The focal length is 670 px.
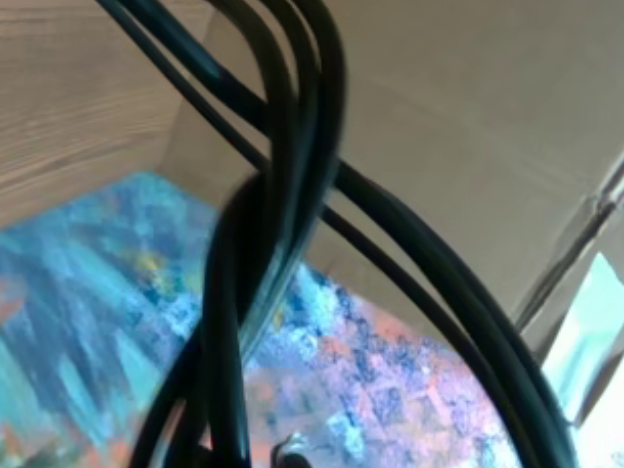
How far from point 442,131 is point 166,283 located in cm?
40.5

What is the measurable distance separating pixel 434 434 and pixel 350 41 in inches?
18.21

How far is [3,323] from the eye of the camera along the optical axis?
985 millimetres

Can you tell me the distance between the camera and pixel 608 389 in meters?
0.700

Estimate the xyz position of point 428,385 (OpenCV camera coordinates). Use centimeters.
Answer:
(13.4, 17.7, 78.7)

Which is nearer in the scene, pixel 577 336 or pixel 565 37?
pixel 565 37

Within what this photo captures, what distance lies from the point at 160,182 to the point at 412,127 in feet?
1.056

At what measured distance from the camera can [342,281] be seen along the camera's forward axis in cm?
76.8

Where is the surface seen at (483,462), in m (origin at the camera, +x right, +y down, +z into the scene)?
(0.199, 0.268, 0.790)

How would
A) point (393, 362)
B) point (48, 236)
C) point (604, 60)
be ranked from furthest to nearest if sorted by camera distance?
point (48, 236) > point (393, 362) > point (604, 60)

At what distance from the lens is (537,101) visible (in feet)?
2.100

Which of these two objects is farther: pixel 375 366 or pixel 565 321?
pixel 375 366

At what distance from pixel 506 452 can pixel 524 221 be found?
28.2cm

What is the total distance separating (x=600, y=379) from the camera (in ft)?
2.297

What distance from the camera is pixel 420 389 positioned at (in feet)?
2.600

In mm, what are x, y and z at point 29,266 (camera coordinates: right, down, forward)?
(-411, 48, 933)

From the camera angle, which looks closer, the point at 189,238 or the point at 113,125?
the point at 113,125

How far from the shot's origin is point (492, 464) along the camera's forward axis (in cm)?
78.8

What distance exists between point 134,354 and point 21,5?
0.586m

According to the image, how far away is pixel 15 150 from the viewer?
0.508m

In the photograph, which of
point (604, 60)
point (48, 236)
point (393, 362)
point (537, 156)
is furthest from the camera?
point (48, 236)

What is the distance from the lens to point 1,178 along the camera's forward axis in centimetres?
50.9
